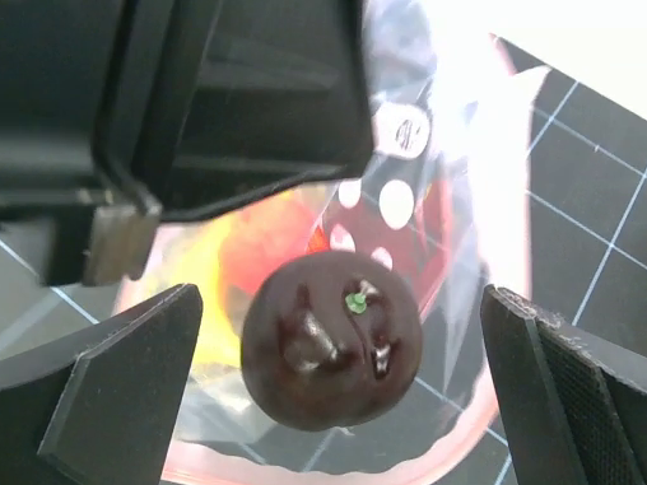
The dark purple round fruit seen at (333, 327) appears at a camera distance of 16 cm.
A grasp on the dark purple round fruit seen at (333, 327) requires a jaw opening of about 6 cm.
